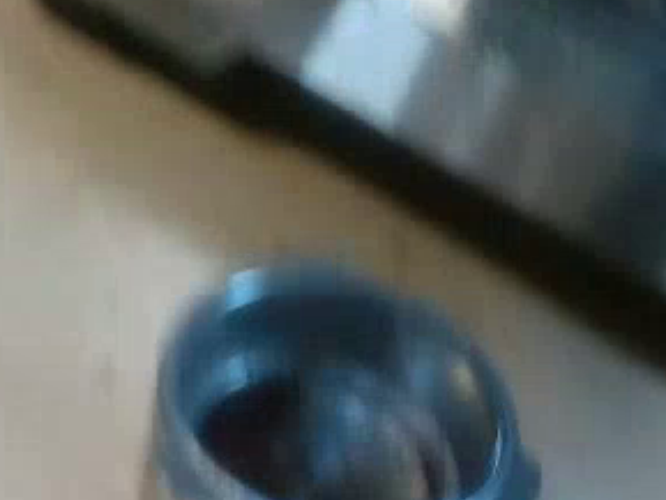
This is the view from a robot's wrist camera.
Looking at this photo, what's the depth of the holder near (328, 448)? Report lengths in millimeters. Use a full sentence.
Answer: The distance from the camera to the holder near (328, 448) comes out to 245 mm.
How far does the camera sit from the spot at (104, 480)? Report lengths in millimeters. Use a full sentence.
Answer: Relative to the camera, the spot at (104, 480) sits at a depth of 259 mm.
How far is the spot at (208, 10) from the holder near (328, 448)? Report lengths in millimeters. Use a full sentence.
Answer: The distance of the spot at (208, 10) from the holder near (328, 448) is about 112 mm.
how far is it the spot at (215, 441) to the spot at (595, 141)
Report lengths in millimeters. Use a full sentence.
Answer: The distance of the spot at (215, 441) from the spot at (595, 141) is about 89 mm.
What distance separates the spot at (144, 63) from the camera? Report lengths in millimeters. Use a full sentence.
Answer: The distance from the camera to the spot at (144, 63) is 342 mm.
